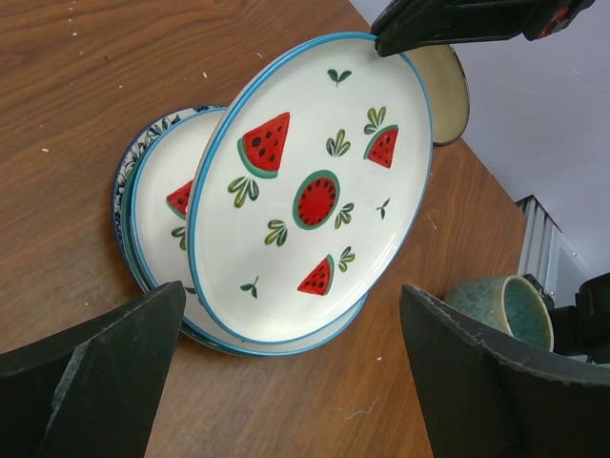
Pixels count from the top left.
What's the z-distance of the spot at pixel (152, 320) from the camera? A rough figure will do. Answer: approx. 0.12 meters
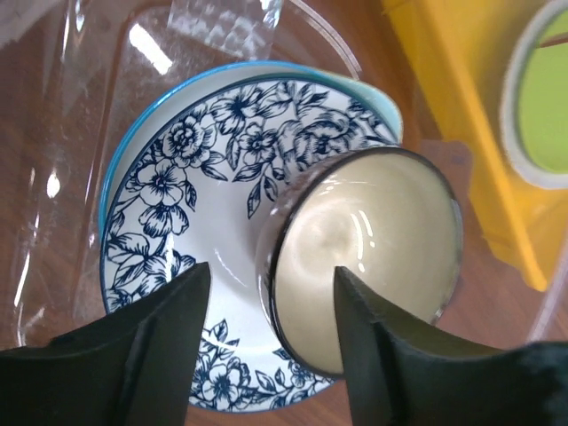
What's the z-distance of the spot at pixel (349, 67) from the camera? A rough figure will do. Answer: approx. 0.28 meters
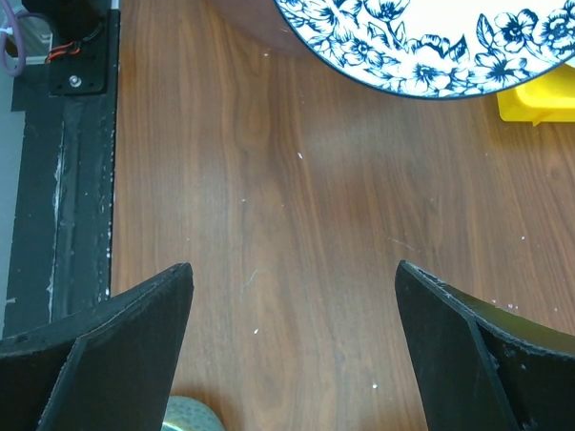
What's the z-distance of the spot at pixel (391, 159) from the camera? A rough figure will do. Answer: approx. 0.46 meters
